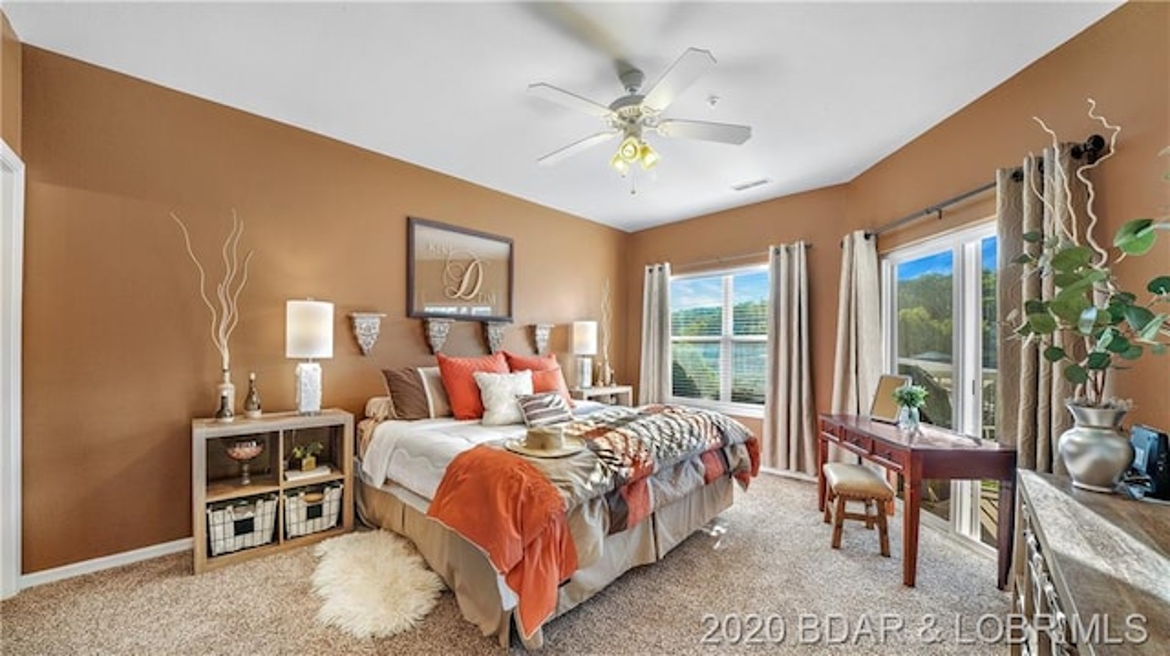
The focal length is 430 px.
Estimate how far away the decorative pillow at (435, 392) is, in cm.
310.4
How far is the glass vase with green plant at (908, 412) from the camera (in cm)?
267.2
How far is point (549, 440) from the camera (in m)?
2.11
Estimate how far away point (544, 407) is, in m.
2.98
